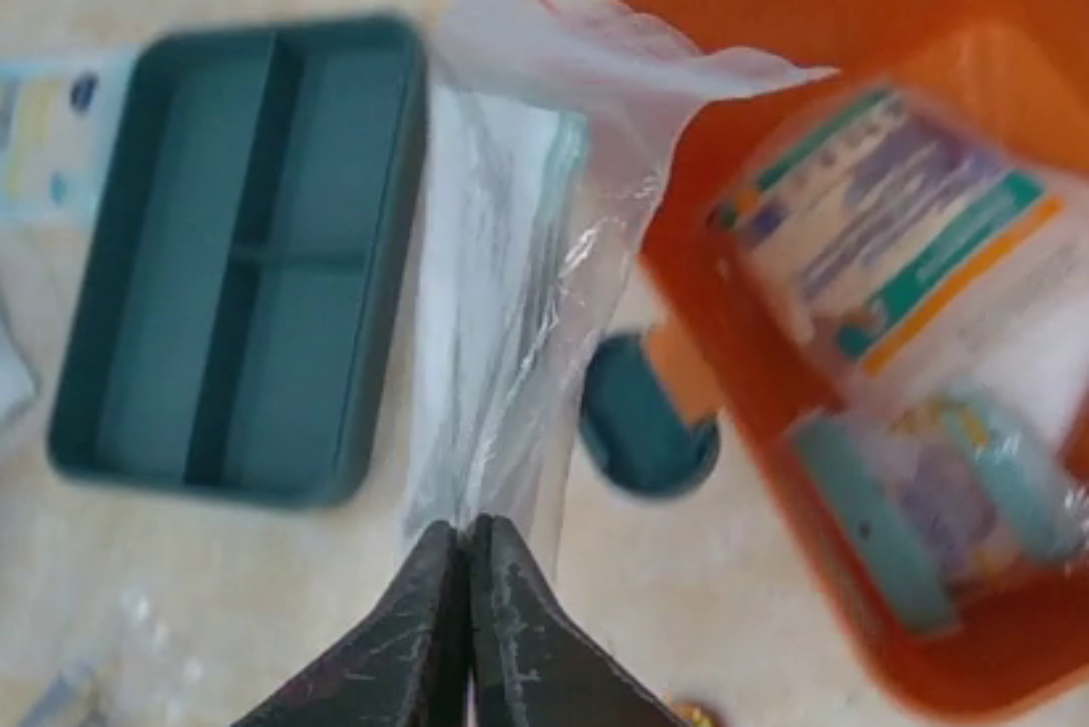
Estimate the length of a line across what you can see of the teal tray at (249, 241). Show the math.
Real span ≈ 21.1 cm
Edge pixels: (200, 492), (284, 26)
Span in pixels = √((284 - 200)² + (492 - 26)²) = 474 px
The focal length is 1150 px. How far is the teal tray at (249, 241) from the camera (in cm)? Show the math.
Distance = focal length × real span / span in pixels = 1150 × 21.1 / 474 = 51.2 cm
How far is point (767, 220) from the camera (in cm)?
40.1
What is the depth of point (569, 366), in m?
0.148
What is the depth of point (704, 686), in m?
0.393
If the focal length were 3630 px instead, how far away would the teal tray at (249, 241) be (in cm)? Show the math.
Distance = focal length × real span / span in pixels = 3630 × 21.1 / 474 = 161.6 cm
